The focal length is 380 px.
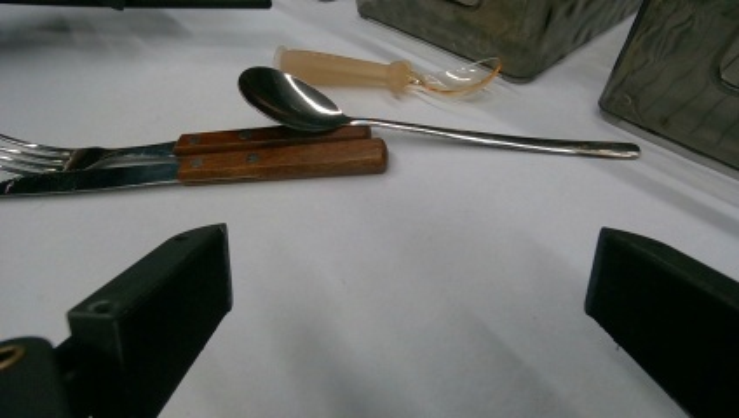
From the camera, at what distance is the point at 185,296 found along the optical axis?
0.073 m

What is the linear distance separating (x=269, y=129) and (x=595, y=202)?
5.85 inches

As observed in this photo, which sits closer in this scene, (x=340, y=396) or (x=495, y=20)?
(x=340, y=396)

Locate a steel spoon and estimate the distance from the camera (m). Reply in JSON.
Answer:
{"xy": [291, 100], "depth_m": 0.175}

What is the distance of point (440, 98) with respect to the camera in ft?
0.677

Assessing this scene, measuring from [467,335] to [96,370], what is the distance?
3.95 inches

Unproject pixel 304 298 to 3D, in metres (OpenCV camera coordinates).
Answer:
(-0.024, 0.033, 0.137)

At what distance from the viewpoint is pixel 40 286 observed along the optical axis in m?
0.152

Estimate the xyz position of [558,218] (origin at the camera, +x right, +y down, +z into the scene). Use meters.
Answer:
(0.074, 0.004, 0.148)

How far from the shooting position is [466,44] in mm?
219

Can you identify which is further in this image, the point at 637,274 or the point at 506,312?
the point at 506,312

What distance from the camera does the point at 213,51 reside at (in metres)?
0.271

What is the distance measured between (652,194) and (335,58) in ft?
0.556

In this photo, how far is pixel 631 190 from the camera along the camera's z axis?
15.3 cm

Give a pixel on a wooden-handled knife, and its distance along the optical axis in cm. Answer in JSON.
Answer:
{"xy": [279, 162], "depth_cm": 17.2}

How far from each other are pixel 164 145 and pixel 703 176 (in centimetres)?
24.6

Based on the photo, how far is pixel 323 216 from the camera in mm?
161

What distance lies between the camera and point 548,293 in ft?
0.423
